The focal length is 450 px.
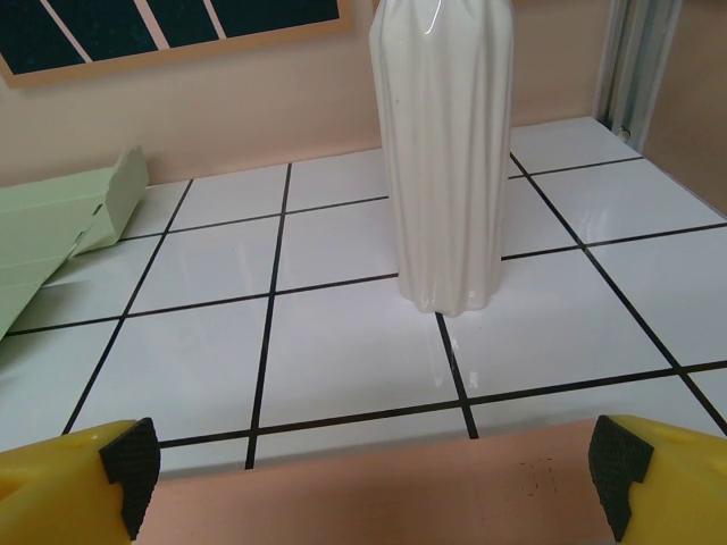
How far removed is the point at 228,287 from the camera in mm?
300

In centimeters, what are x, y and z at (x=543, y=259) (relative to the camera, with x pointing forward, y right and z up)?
(27.8, 11.2, 1.1)

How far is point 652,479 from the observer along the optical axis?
0.074m

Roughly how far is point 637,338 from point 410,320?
114 mm

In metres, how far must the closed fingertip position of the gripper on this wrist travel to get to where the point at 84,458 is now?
0.052

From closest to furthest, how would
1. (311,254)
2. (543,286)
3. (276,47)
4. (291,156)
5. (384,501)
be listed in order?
(384,501) < (543,286) < (311,254) < (276,47) < (291,156)

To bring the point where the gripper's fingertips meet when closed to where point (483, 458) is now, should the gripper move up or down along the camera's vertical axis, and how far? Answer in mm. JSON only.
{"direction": "down", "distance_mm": 40}

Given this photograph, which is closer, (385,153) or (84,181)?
(385,153)

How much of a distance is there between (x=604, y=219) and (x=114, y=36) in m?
0.438

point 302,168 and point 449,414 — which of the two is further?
point 302,168

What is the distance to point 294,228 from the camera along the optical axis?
346 mm

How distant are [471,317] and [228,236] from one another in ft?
0.661

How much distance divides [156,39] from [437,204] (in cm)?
34.8

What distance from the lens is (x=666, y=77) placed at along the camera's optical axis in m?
0.404

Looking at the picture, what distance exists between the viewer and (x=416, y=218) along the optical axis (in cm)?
21.7

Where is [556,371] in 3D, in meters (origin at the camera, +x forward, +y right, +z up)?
(0.213, 0.092, -0.045)

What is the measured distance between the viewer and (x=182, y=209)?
39.8 cm

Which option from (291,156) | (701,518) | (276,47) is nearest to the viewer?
(701,518)

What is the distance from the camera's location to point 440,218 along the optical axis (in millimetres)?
212

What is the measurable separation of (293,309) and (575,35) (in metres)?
0.381

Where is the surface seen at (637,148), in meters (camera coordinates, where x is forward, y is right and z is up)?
(0.449, 0.277, 0.130)

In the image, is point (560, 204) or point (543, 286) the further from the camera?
point (560, 204)

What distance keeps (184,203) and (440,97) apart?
302mm

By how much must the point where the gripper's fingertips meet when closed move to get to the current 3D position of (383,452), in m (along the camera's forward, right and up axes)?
(0.099, 0.007, -0.041)

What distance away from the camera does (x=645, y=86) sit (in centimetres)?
42.0

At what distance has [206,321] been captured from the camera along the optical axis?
10.89 inches

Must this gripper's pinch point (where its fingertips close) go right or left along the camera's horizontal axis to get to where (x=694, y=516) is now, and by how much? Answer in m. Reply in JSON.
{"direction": "right", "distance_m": 0.047}
